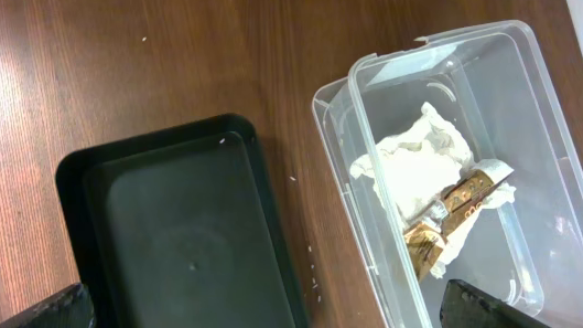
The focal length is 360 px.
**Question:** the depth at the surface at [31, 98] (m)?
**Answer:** 0.345 m.

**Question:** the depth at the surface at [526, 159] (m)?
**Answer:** 0.384 m.

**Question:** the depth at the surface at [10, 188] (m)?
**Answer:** 0.332 m.

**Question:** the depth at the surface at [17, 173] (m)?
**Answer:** 0.335 m.

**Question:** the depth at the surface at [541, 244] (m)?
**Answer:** 0.399 m.

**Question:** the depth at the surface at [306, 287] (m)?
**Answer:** 0.380 m.

